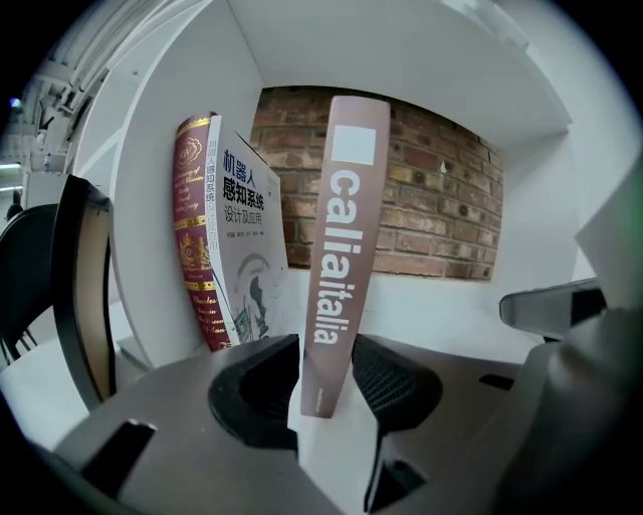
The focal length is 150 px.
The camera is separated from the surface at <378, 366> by 6 cm.
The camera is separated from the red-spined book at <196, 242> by 11 cm.
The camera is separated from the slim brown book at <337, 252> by 7 cm.
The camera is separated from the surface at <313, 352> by 9 cm.
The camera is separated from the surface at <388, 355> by 6 cm.
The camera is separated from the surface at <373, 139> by 6 cm.
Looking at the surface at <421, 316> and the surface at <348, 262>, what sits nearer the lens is the surface at <348, 262>.
